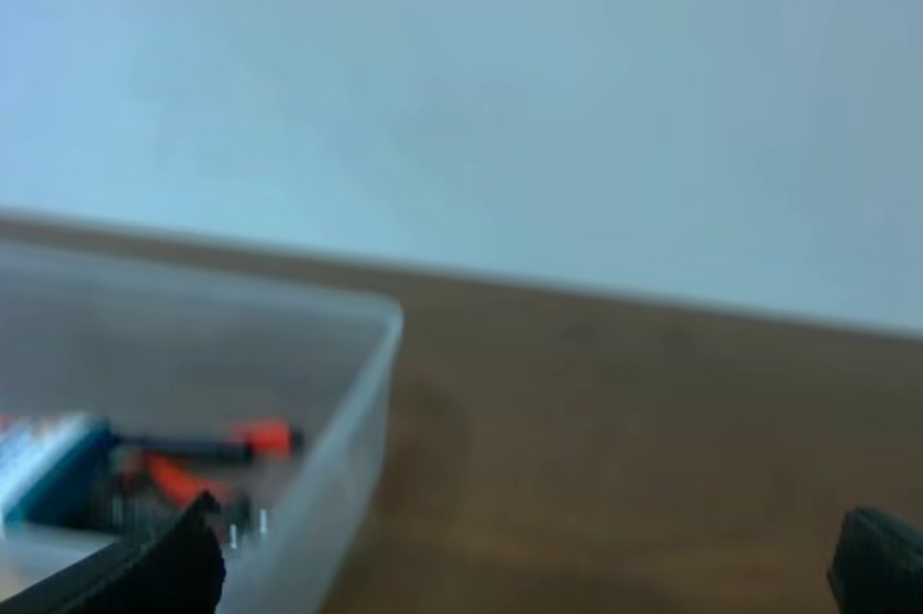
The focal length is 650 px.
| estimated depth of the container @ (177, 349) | 35 centimeters |
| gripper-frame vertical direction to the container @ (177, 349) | down |
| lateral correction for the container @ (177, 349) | left |
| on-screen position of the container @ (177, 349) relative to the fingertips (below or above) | above |
